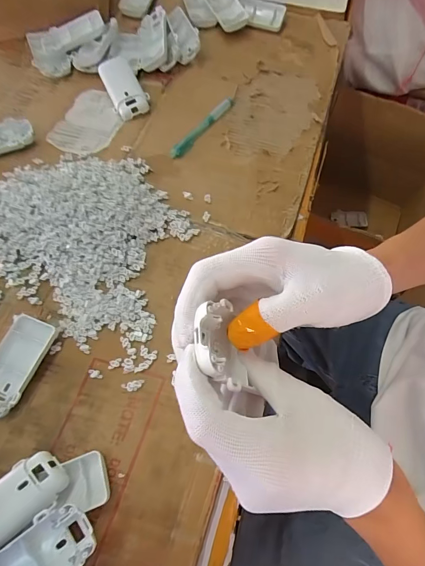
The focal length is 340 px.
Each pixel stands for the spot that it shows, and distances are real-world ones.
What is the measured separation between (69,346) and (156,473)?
0.506ft

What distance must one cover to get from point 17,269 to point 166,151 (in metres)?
0.229

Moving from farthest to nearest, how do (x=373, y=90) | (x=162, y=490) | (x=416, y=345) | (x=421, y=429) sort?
(x=373, y=90), (x=416, y=345), (x=421, y=429), (x=162, y=490)

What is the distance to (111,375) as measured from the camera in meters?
0.355

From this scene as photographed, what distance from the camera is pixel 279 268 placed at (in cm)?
20.6

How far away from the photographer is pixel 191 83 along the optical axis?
522 millimetres

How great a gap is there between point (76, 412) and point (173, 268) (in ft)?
0.576

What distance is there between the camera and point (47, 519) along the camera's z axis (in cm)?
27.3

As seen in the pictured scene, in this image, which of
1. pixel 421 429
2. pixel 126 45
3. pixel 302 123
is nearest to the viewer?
pixel 421 429

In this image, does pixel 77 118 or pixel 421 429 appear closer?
pixel 421 429

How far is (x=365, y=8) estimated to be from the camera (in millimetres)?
664

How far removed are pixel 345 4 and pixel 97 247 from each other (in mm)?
557

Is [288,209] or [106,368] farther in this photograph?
[288,209]

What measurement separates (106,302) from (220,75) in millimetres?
376

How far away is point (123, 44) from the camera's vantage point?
0.572 m

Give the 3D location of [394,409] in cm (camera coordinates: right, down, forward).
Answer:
(22.1, 15.4, 37.8)

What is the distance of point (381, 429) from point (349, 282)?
275mm

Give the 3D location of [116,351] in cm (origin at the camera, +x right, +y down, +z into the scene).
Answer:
(-9.5, 7.2, 36.4)

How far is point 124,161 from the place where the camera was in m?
0.472

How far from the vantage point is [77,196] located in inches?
16.31

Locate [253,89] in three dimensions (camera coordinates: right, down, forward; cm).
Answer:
(6.5, -27.7, 51.7)

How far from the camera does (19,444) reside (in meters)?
0.334

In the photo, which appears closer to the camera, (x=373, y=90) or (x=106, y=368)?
(x=106, y=368)
